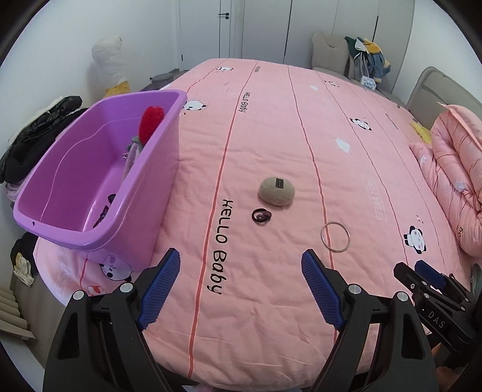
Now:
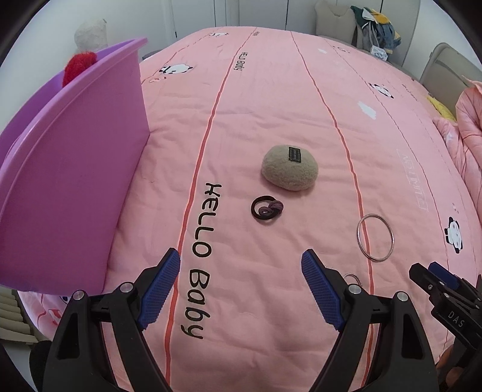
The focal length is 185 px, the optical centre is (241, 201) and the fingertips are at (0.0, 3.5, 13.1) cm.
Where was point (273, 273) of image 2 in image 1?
[265, 254]
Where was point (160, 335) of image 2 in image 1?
[193, 292]
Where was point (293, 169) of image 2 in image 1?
[278, 192]
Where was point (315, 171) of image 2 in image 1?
[292, 193]
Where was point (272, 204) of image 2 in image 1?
[264, 213]
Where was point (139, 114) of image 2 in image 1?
[175, 148]
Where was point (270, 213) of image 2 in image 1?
[263, 218]
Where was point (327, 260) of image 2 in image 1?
[300, 248]
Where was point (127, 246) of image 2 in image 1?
[169, 237]
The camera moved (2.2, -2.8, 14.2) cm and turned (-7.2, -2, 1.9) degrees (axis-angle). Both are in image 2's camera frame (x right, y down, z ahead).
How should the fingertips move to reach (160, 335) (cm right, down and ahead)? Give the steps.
Same point in image 1: (193, 292)
Lens distortion: too large to triangulate
Estimated depth ≈ 15.0 cm
Right of the camera ≈ -9.0 cm
Down from the camera ≈ 14.7 cm
From the fingertips = (right, down, depth) - fingertips = (-9.0, 14.7, 15.0) - (0.0, 3.5, 13.1) = (-9.0, 11.2, 1.9) cm
Would the fingertips close on that exact spot? no
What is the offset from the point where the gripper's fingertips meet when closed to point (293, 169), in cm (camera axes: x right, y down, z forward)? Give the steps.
Same point in image 1: (278, 192)
Lens distortion: small
Corrected for the turn = (278, 192) rotated by (7.2, 2, -1.9) degrees = (285, 167)
Disparity in x = 285 - 293 = -8 px, too small to triangulate
Estimated depth ≈ 21.9 cm
Right of the camera ≈ 6.4 cm
Down from the camera ≈ -3.9 cm
From the fingertips = (right, down, depth) - fingertips = (6.4, -3.9, 21.9) - (0.0, 3.5, 13.1) = (6.4, -7.4, 8.8) cm
Would the fingertips close on that exact spot? no
